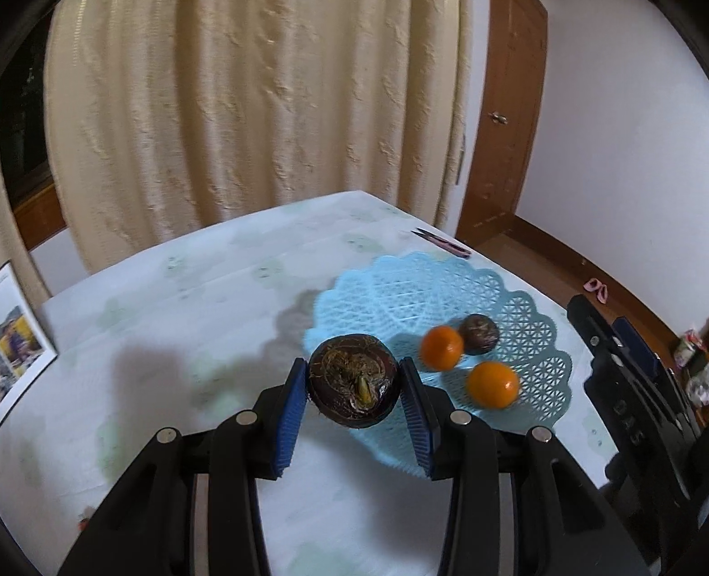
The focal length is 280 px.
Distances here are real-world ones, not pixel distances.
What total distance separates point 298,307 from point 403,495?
0.678 ft

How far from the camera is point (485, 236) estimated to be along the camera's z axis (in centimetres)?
191.9

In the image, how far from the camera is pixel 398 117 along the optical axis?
692mm

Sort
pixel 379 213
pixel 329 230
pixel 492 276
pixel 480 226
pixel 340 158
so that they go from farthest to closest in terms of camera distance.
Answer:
pixel 480 226 > pixel 340 158 > pixel 379 213 > pixel 329 230 > pixel 492 276

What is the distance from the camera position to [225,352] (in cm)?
23.6

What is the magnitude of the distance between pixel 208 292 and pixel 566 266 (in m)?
2.51

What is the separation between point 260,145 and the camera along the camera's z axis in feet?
1.82

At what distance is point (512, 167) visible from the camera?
64.26 inches

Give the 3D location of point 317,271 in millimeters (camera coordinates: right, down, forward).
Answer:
(-45, -20, 338)

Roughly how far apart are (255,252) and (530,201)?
236.8 centimetres

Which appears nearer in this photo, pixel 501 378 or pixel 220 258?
pixel 501 378

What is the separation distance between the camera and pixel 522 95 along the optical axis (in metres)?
1.25

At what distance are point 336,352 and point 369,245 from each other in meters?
0.29

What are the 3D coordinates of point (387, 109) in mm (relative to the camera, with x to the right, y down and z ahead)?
(94, -513, 678)

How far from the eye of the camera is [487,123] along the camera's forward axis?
3.888 ft

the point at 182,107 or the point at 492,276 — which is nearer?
the point at 492,276

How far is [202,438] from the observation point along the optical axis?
0.224ft

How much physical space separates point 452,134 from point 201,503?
41.89 inches

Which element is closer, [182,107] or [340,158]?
[182,107]

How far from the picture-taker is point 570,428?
175 mm

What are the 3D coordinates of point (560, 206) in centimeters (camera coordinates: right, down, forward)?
(166.7, -67.1, 173.0)

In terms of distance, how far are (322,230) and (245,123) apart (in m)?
0.38

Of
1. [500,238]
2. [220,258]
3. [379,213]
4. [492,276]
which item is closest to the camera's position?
[492,276]
